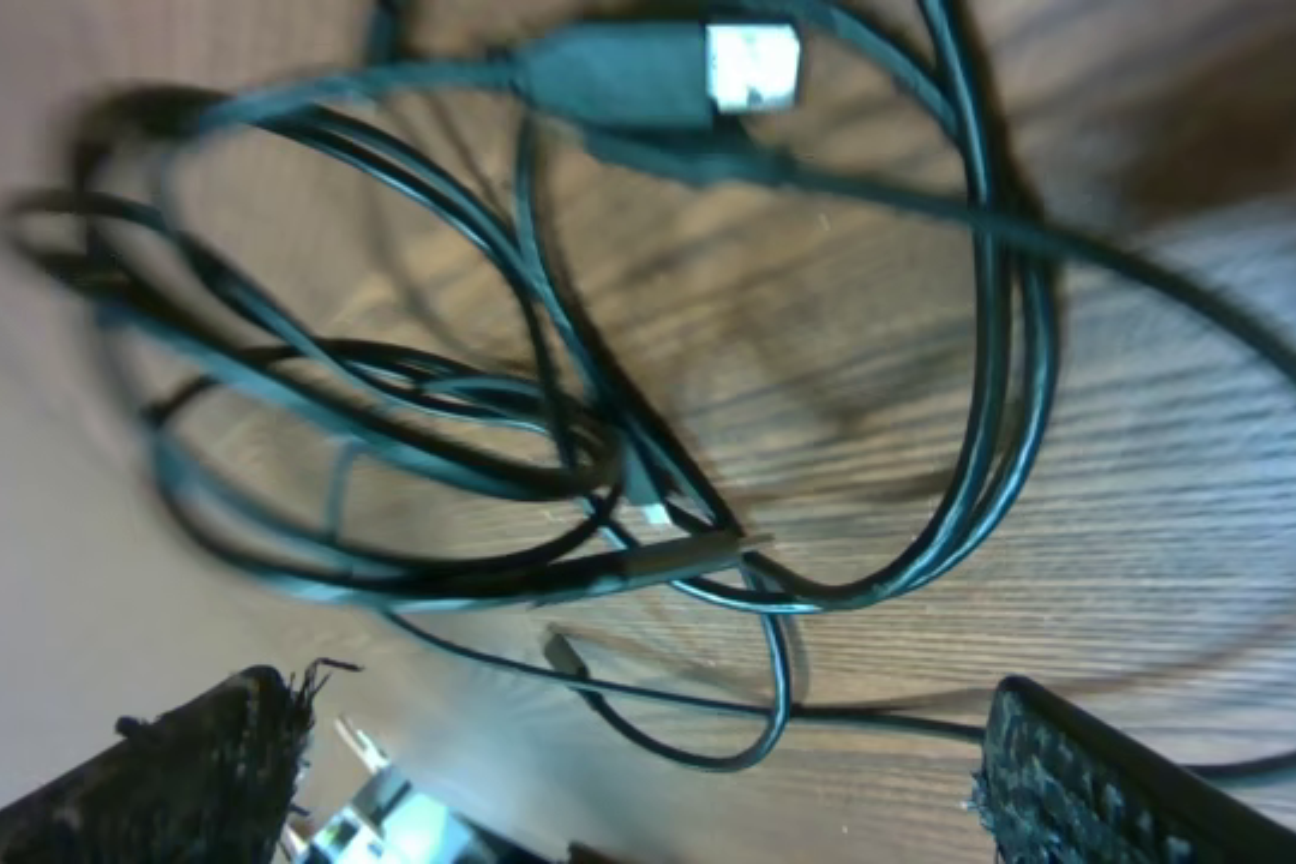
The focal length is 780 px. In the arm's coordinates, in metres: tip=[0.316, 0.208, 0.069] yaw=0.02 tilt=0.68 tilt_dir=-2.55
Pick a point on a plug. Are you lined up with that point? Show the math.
Plug: pixel (646, 73)
Going straight down, the gripper lands at: (902, 363)
Offset right in the image ≈ -0.046 m
Offset up in the image ≈ 0.047 m
Image right, in the arm's axes = (cos(yaw), sin(yaw)) = (cos(0.02), sin(0.02)) = (1.000, 0.020)
Image up, in the arm's axes = (-sin(yaw), cos(yaw)) = (-0.020, 1.000)
Move = offset right · image right + offset up · image up = -0.046 · (1.000, 0.020) + 0.047 · (-0.020, 1.000) = (-0.047, 0.046) m
Target = tip + move = (0.316, 0.208) + (-0.047, 0.046) = (0.269, 0.254) m
Distance to move = √((-0.047)² + 0.046²) = 0.066 m
Lined up (within 0.02 m)? 0.066 ≥ 0.02, so no
